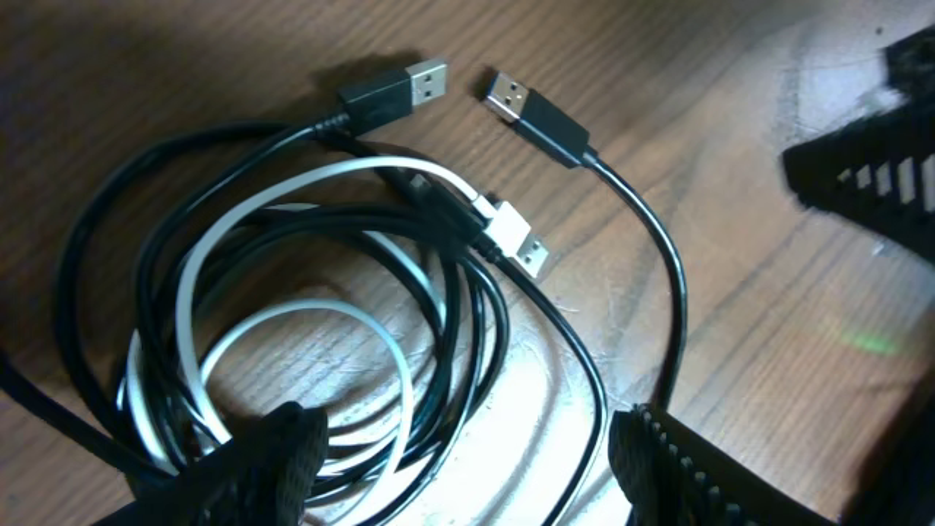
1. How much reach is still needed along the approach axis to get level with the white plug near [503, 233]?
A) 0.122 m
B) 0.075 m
B) 0.075 m
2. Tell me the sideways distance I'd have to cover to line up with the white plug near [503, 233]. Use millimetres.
right 11 mm
